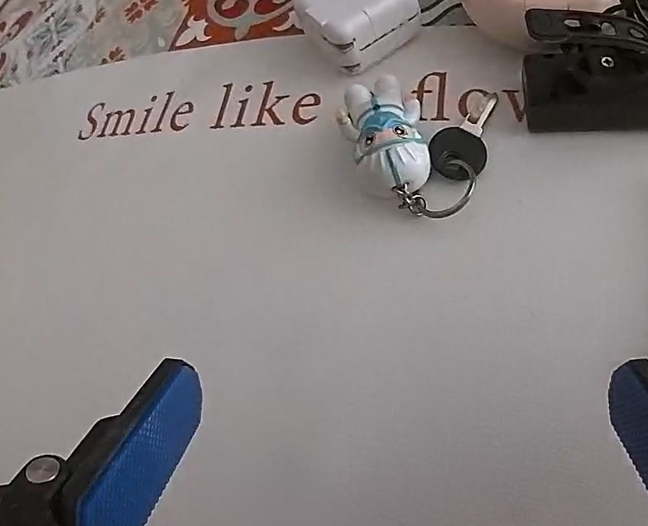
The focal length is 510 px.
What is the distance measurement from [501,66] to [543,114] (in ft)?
0.132

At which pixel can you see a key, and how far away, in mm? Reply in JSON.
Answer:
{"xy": [459, 151], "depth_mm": 181}

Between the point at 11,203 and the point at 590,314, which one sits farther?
the point at 11,203

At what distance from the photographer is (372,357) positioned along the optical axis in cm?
17.0

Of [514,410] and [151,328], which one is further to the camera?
[151,328]

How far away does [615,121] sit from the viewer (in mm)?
162

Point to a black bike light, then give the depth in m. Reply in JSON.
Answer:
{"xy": [605, 90], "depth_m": 0.153}

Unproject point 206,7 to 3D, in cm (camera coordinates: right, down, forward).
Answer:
(-7.4, -14.8, 26.9)

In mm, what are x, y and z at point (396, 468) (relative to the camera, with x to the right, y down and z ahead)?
(22, 67, 155)

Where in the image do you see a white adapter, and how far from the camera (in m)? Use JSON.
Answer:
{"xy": [357, 14], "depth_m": 0.190}

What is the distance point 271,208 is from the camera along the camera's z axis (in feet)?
0.666

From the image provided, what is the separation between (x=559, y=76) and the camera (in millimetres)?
159

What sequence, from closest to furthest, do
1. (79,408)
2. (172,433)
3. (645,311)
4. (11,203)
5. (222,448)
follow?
(172,433), (645,311), (222,448), (79,408), (11,203)

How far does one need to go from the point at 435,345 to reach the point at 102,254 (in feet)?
0.512

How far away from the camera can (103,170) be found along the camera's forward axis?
0.244 metres

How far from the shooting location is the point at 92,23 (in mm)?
308

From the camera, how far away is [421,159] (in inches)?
6.64

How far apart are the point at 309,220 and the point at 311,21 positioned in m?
0.086

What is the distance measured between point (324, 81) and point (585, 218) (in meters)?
0.128

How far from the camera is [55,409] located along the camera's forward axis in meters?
0.204
